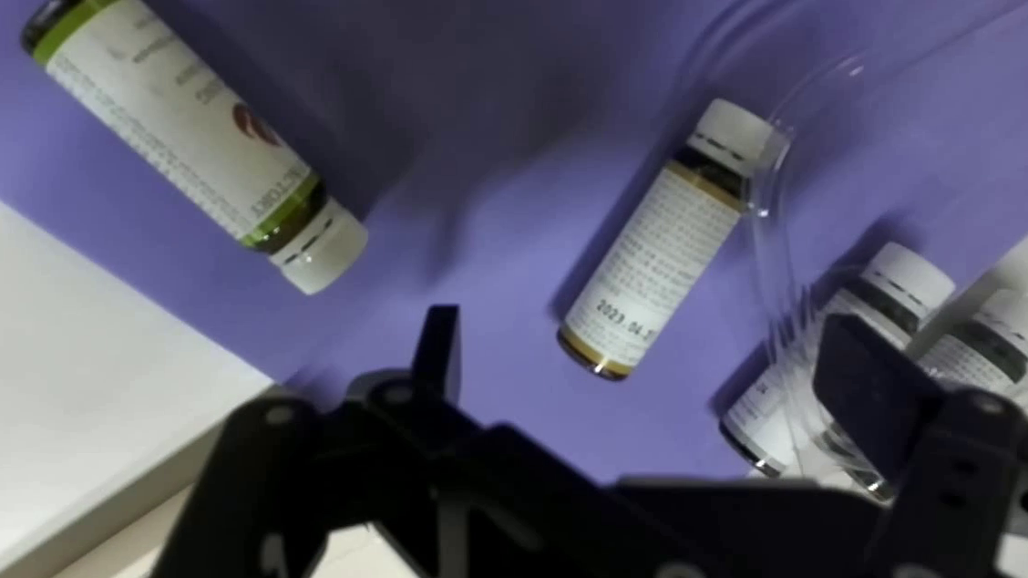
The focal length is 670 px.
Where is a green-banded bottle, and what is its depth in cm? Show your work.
Position in the image: (176, 118)
Edge pixels: (162, 174), (235, 92)
Size in pixels = √((235 − 162)² + (174 − 92)²) = 110 px
True size ≈ 2.4 cm
Distance from the camera = focal length × true size / size in pixels = 670 × 2.4 / 110 = 14.6 cm
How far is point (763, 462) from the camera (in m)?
0.208
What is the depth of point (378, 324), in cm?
19.1
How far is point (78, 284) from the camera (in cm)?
17.3
